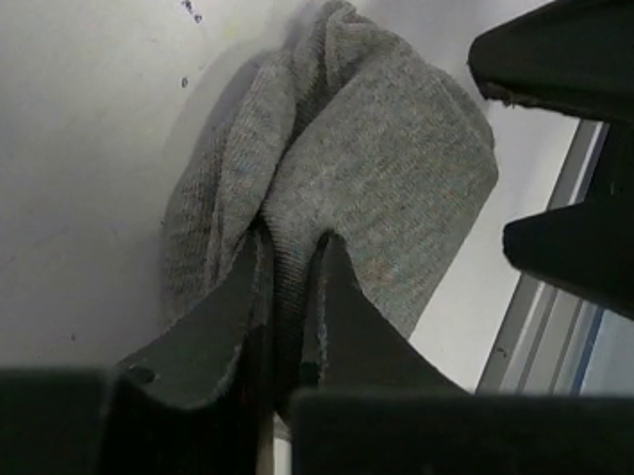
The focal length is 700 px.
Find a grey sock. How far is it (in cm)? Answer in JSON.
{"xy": [359, 150], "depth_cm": 14.7}
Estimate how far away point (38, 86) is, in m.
0.129
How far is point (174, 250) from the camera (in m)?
0.151
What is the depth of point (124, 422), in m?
0.038
